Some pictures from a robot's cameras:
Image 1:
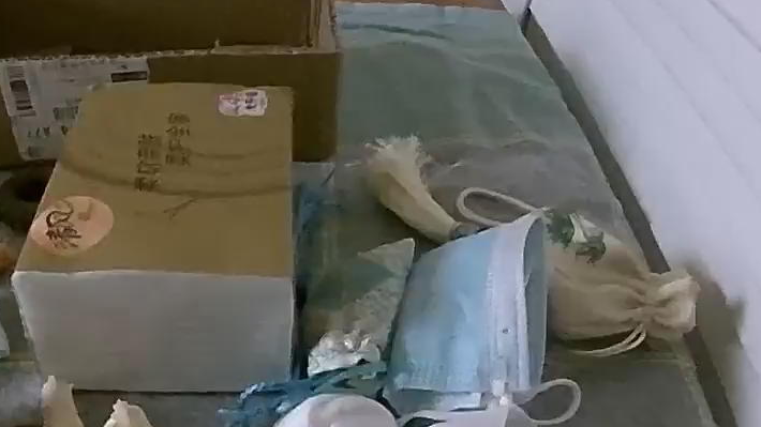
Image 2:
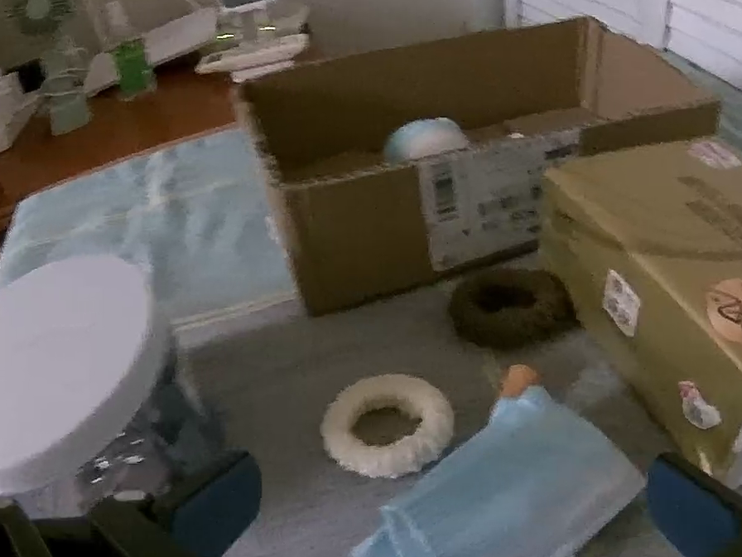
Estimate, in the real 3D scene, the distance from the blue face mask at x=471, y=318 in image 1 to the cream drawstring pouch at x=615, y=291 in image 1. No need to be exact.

3 inches.

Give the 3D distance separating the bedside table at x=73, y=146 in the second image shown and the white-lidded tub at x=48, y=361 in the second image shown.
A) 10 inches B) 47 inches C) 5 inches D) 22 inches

D) 22 inches

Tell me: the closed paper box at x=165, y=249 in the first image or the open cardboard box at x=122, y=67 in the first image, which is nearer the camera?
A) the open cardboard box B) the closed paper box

B) the closed paper box

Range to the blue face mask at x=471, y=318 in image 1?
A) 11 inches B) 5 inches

A) 11 inches

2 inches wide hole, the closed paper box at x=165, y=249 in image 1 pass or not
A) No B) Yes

A) No

